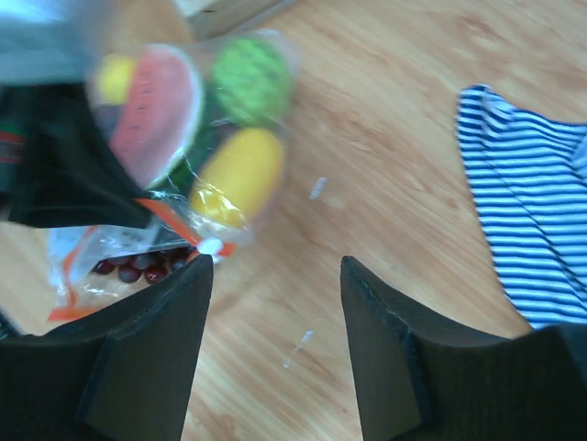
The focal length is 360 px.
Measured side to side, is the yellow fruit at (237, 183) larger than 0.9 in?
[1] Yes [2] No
1
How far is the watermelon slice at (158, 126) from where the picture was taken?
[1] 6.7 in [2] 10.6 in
2
